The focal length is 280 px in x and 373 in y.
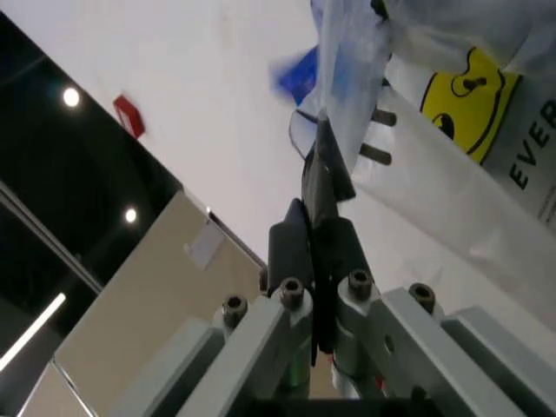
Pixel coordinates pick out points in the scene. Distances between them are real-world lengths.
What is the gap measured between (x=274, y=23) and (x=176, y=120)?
1.472 ft

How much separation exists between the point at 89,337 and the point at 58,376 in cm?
26.4

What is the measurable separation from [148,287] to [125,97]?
4.804 ft

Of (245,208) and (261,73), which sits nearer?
(261,73)

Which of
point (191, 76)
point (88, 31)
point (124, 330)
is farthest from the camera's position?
point (124, 330)

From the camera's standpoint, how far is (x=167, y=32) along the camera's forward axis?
0.613 meters

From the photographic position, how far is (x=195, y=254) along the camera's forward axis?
2.218 m

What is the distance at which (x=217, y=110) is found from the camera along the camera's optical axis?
26.01 inches

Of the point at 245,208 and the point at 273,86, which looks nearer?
the point at 273,86

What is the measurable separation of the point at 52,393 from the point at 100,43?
1995 millimetres

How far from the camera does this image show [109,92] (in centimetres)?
99.8

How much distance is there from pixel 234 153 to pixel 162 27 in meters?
0.263

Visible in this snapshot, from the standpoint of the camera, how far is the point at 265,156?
25.74 inches

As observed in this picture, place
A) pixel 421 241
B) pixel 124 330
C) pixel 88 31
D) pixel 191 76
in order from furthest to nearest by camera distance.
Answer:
1. pixel 124 330
2. pixel 88 31
3. pixel 191 76
4. pixel 421 241

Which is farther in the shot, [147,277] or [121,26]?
[147,277]

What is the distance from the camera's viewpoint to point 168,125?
0.849 m

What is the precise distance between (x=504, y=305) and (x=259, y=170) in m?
0.516

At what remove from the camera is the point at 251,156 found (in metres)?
0.686

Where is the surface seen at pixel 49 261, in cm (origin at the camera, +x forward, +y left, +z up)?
(332.1, 267.1, -45.6)

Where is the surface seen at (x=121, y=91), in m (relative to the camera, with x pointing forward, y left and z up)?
(0.926, 0.507, 0.296)

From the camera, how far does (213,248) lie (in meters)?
2.240

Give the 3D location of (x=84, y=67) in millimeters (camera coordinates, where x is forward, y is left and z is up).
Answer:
(1011, 687, 390)

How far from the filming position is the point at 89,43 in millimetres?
876
